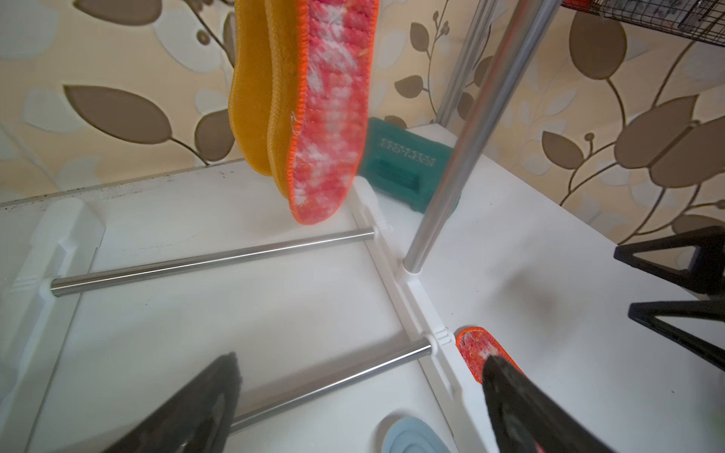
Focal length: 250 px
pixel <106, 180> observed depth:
39.5 centimetres.
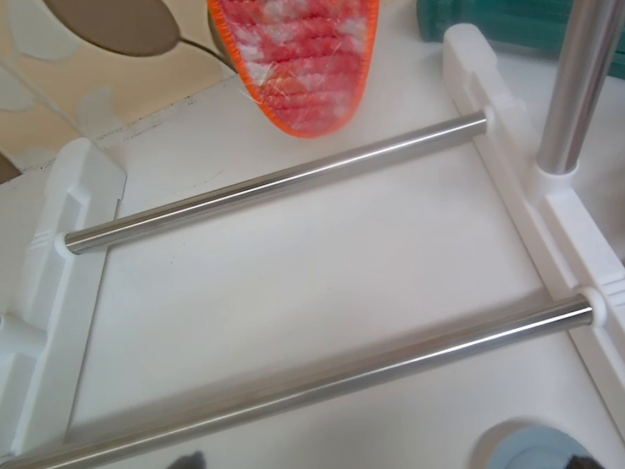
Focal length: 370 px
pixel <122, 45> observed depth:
46.3 centimetres.
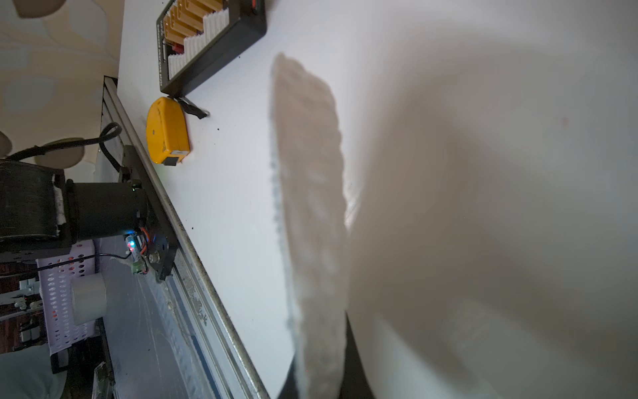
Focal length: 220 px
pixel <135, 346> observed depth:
39.2 centimetres.
